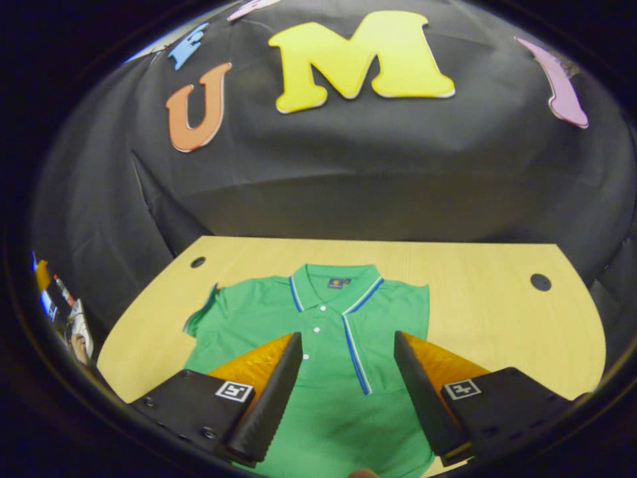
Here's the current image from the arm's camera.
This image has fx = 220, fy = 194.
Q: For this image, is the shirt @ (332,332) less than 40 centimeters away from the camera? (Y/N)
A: Y
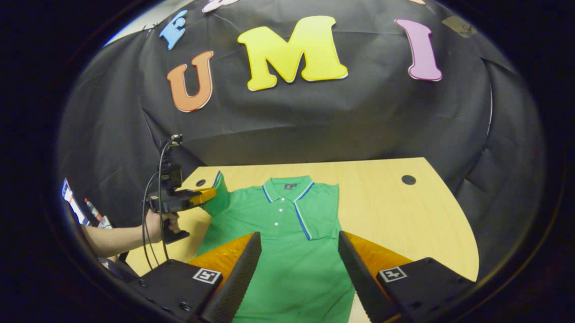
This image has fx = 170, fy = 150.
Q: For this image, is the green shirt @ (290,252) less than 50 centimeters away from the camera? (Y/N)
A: Y
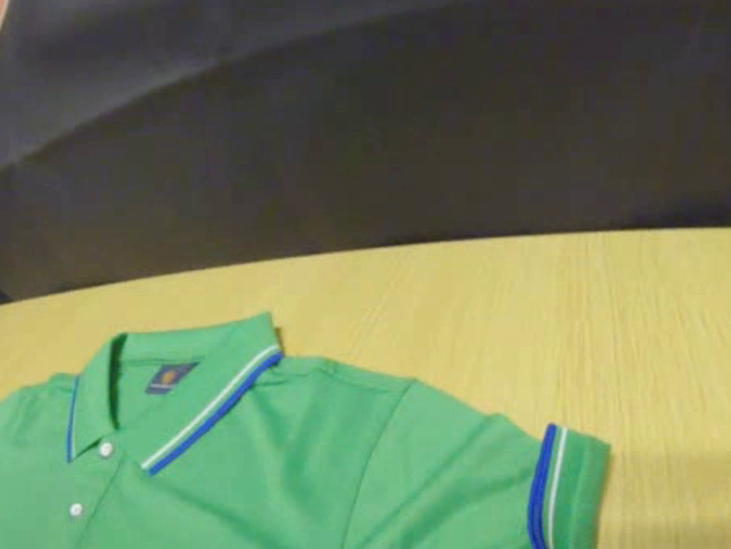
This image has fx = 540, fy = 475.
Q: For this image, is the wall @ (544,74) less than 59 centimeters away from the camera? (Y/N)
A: Y
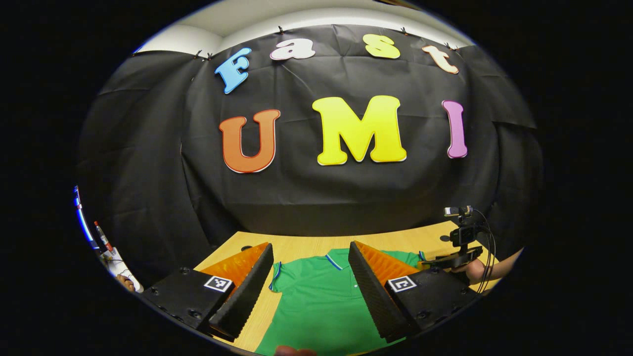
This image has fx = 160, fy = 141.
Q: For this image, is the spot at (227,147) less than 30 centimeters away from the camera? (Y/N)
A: N
